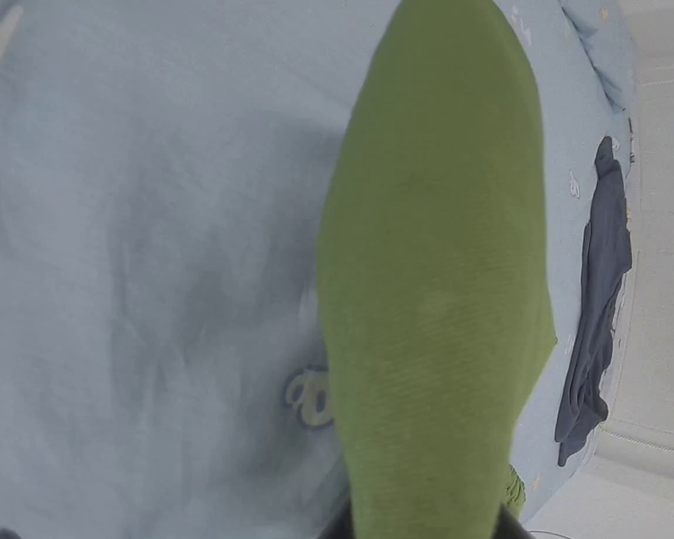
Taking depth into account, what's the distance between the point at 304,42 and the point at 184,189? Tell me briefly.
I'd say 9.1 centimetres.
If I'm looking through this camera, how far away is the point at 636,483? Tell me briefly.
Depth: 41.5 centimetres.
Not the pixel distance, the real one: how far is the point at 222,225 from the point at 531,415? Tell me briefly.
I get 39.7 centimetres.
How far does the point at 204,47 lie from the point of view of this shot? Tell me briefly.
It's about 11.2 centimetres away.
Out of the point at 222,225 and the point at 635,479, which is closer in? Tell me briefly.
The point at 222,225 is closer.
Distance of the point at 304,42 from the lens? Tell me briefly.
13.4 centimetres.
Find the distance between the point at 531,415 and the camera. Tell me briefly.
About 30.5 centimetres from the camera.
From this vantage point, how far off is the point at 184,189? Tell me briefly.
It's roughly 11.6 centimetres from the lens.
